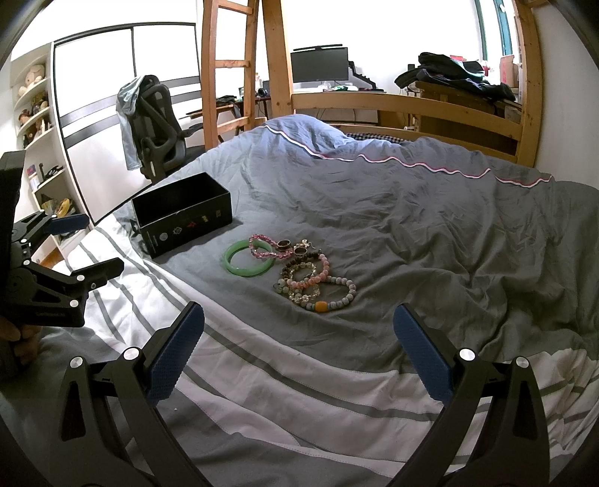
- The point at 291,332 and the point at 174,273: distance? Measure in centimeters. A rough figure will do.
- ~20 cm
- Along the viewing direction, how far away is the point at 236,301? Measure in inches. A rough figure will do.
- Somewhere near 10 in.
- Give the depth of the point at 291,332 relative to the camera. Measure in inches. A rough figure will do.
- Maybe 9 in.
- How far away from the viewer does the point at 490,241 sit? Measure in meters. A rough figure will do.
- 0.27 m.
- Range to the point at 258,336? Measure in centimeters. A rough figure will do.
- The point at 258,336 sits about 22 cm away.
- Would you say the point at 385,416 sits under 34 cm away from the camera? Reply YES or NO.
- YES
